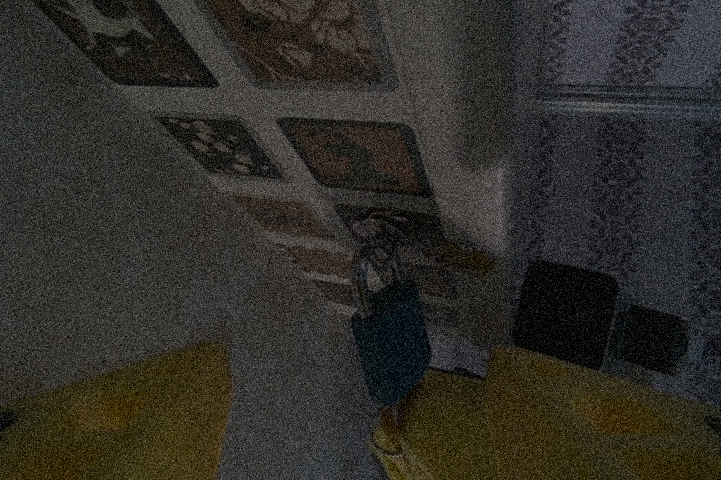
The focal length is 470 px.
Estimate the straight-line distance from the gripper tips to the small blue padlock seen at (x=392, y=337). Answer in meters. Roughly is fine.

0.03 metres

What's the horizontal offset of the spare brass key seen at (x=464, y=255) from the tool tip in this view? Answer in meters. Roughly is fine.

0.03 metres to the right

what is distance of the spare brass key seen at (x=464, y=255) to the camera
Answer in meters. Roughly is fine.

0.13 metres

